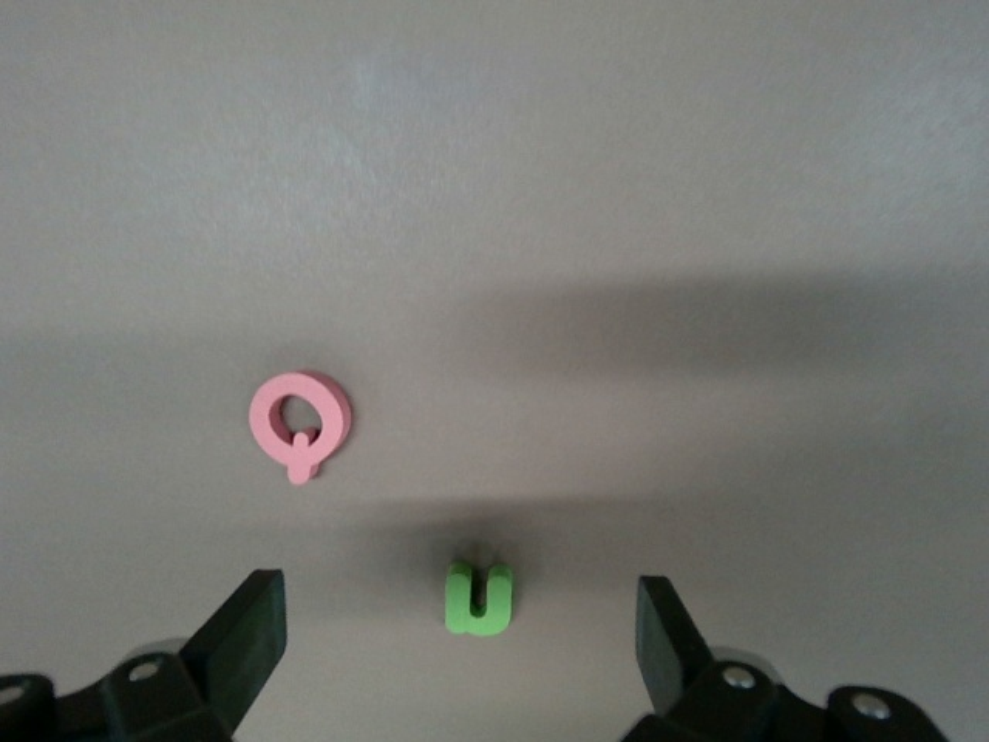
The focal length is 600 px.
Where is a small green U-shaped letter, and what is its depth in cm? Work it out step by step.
Position in the image: (475, 619)
Endpoints: (445, 597), (510, 601)
Size in the image = sqrt((510 - 445)^2 + (601 - 597)^2) = 65 px
Real size ≈ 2.3 cm
Distance from the camera = focal length * real size / size in the image = 600 * 2.3 / 65 = 21.2 cm
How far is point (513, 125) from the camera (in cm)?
18.3
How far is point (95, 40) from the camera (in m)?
0.187
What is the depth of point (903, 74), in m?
0.172
